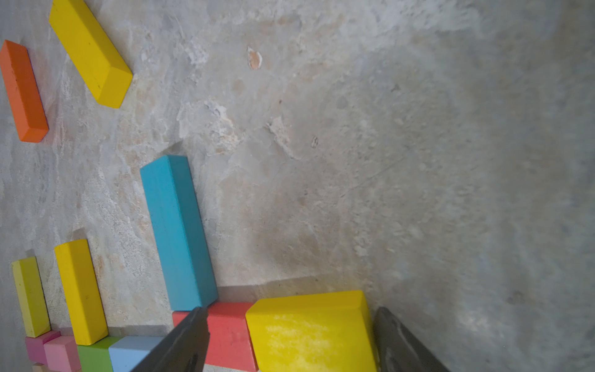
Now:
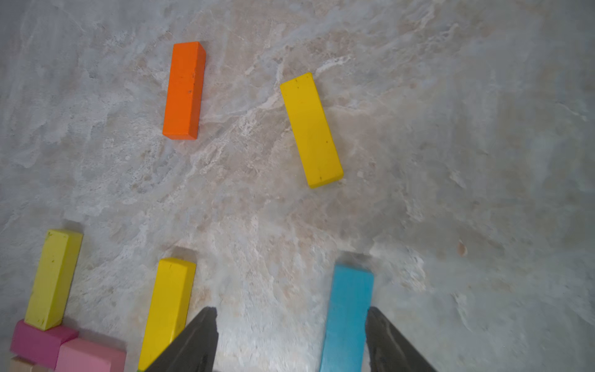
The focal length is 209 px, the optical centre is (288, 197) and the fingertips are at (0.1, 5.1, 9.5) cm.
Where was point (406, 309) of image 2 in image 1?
[230, 177]
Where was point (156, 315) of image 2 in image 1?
[68, 295]
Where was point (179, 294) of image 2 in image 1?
[72, 269]
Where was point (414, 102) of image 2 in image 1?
out of view
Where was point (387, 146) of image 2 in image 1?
[150, 2]
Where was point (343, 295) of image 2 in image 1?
[154, 195]
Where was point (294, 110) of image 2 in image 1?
[63, 36]
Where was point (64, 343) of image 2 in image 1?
[46, 342]
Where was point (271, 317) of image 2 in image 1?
[141, 256]
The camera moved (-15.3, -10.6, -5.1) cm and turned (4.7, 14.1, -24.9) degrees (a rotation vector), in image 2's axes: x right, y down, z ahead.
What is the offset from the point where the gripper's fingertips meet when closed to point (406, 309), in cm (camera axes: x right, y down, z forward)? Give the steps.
In image 1: (230, 177)
Lens distortion: small
Corrected for the turn = (230, 177) rotated by (-4.7, -14.1, 24.9) degrees = (184, 156)
Disparity in x = 184 - 406 = -222 px
Pixels from centre = 184 - 288 = -104 px
Depth = (focal length · move right - pixels from centre · move ahead) / disparity = (209 · (-15.3) - (-104) · (-5.1)) / (-222) = (-3197.7 - 530.4) / (-222) = -3728.1 / (-222) = 16.8 cm
Right of the camera ≈ 9.6 cm
Down from the camera ≈ 8.4 cm
Offset = (right, down, depth) - fingertips = (9.6, 8.4, 16.8) - (0.1, 5.1, 9.5) = (9.5, 3.3, 7.3) cm
If I closed now, would that point be between the fingertips? no
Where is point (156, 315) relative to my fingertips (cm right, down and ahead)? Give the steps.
In image 1: (68, 295)
Lens distortion: small
Corrected for the turn = (68, 295) rotated by (-4.7, -14.1, 24.9) degrees = (-135, 198)
Disparity in x = -135 - 156 = -291 px
Pixels from centre = -135 - 288 = -423 px
Depth = (focal length · move right - pixels from centre · move ahead) / disparity = (209 · (-15.3) - (-423) · (-5.1)) / (-291) = (-3197.7 - 2157.3) / (-291) = -5355 / (-291) = 18.4 cm
Right of the camera ≈ -11.7 cm
Down from the camera ≈ 9.7 cm
Offset = (right, down, depth) - fingertips = (-11.7, 9.7, 18.4) - (0.1, 5.1, 9.5) = (-11.8, 4.6, 8.9) cm
If I closed now, would that point be between the fingertips? no
